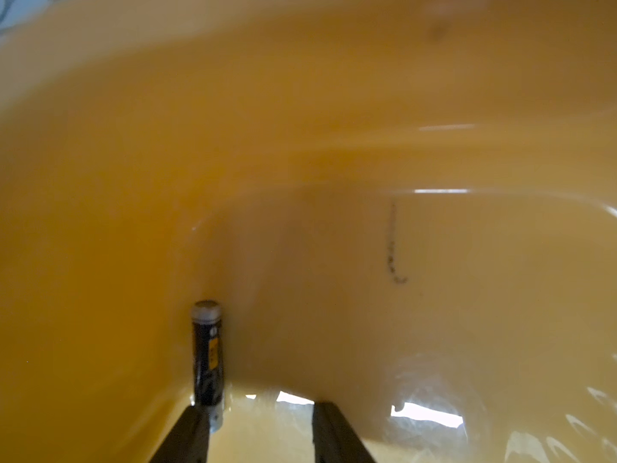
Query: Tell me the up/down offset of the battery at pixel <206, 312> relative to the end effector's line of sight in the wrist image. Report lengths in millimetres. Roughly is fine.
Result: up: 30 millimetres
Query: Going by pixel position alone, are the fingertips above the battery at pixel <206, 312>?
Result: no
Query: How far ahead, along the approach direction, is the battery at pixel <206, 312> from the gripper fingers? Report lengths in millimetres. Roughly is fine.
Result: about 13 millimetres
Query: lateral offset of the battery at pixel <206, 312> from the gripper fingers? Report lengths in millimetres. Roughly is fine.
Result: left: 20 millimetres
